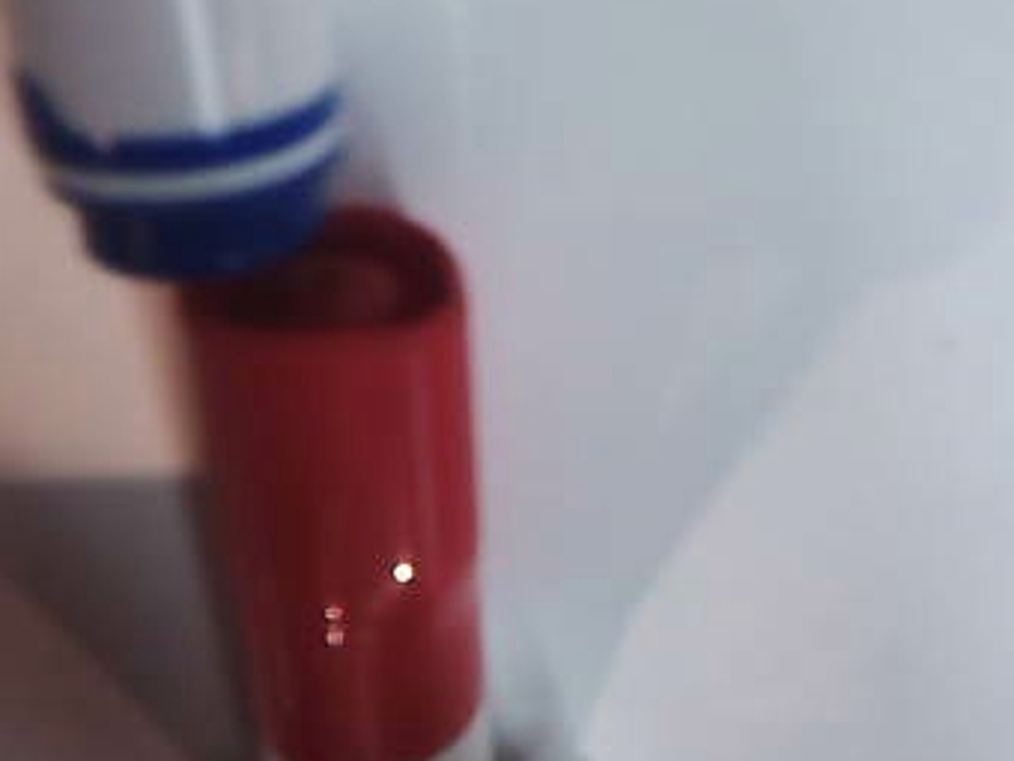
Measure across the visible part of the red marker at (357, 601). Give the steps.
True span ≈ 1.4 cm
Edge pixels: (241, 620), (476, 582)
Apparent span = sqrt((476 - 241)^2 + (620 - 582)^2) = 238 px
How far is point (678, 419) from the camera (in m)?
0.090
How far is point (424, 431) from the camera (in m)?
0.075
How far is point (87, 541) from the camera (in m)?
0.089
